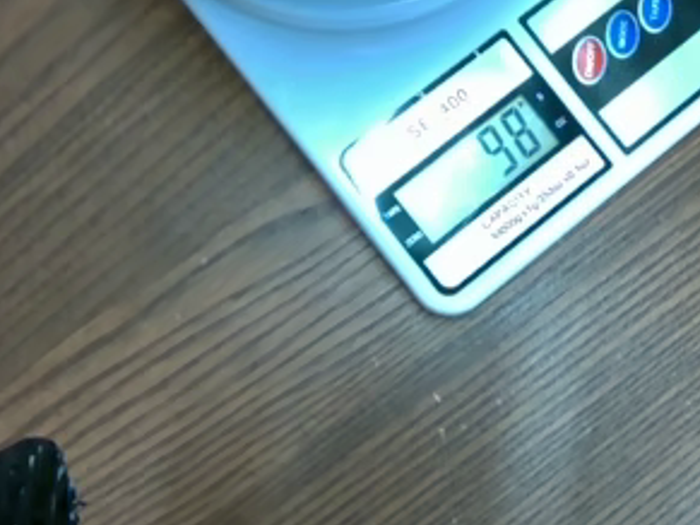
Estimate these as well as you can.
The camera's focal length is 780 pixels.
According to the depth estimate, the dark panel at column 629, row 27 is 23.9cm from the camera.
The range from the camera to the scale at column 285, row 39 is 24.7cm.
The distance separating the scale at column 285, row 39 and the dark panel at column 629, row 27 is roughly 11.1cm.
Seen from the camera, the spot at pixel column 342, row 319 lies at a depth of 25.7cm.
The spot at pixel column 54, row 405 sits 26.4cm from the camera.
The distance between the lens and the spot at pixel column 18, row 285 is 27.1cm.
